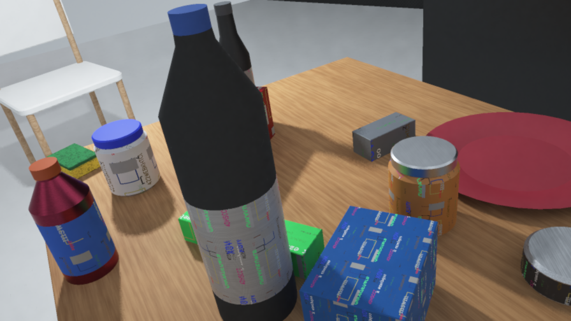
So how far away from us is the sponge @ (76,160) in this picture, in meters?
0.786 metres

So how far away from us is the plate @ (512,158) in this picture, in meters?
0.648 metres

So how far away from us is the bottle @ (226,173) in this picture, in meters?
0.360 metres

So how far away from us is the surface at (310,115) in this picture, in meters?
0.874 metres

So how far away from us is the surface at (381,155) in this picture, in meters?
0.705 metres

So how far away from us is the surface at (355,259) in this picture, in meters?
0.404 metres

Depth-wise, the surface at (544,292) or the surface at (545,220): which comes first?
The surface at (544,292)

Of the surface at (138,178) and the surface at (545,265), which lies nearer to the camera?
The surface at (545,265)

